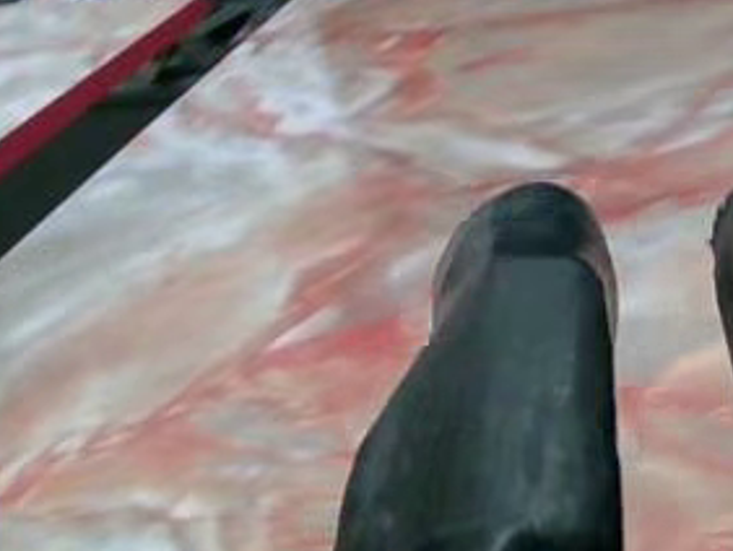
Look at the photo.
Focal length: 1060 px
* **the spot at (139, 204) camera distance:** 53.0 cm
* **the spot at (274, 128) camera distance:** 58.6 cm
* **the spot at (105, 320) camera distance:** 43.4 cm
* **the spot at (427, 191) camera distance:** 47.7 cm
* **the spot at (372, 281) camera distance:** 41.4 cm
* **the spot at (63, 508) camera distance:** 33.6 cm
